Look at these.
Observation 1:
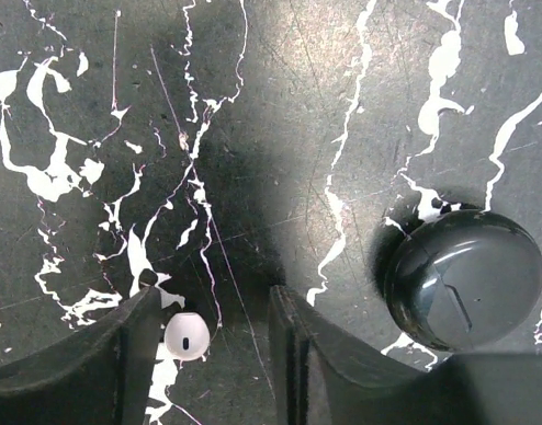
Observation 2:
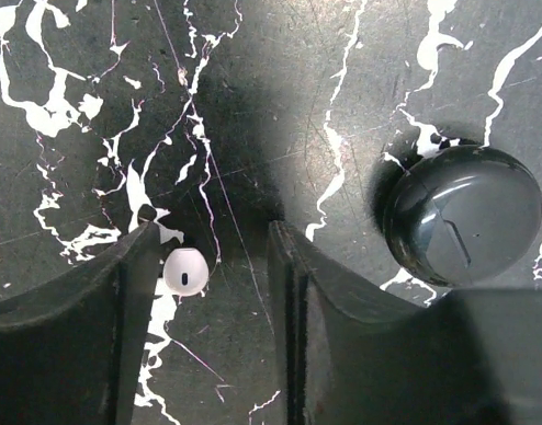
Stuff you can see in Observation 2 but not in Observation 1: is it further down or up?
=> Down.
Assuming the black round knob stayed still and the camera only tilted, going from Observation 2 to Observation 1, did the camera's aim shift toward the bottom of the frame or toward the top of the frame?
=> Toward the top of the frame.
